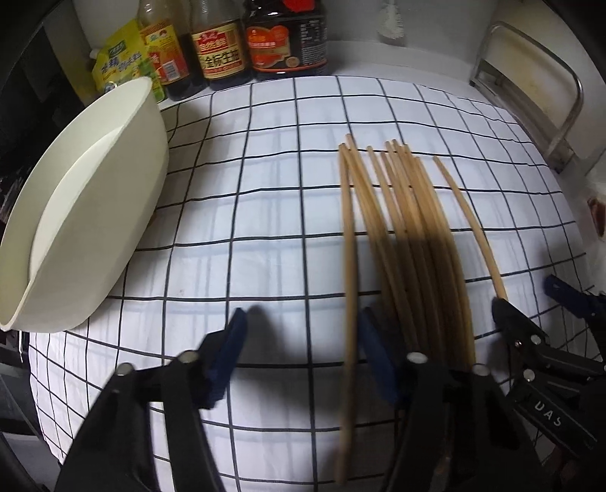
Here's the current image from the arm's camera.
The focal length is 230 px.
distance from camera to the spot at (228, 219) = 0.155 m
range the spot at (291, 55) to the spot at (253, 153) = 0.140 m
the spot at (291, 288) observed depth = 0.134 m
